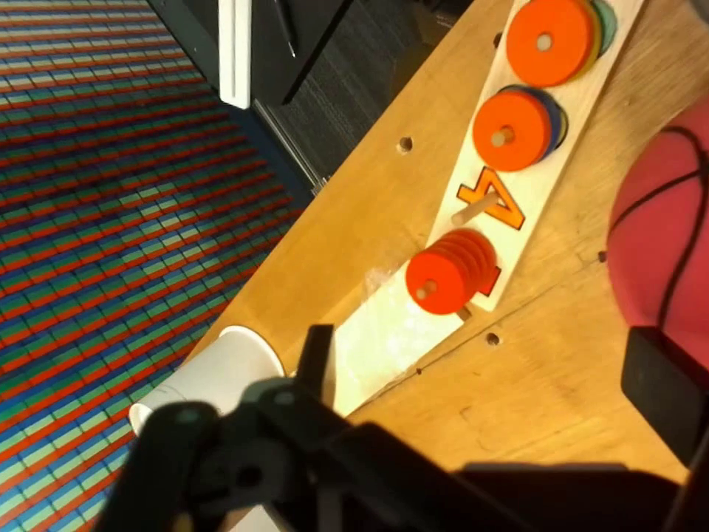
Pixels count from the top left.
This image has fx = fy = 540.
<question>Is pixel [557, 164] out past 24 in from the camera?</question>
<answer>no</answer>
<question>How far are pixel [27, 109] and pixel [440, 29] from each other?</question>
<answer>848 mm</answer>
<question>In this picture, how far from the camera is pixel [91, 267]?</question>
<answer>1088 mm</answer>
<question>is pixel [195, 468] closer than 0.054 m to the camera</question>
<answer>no</answer>
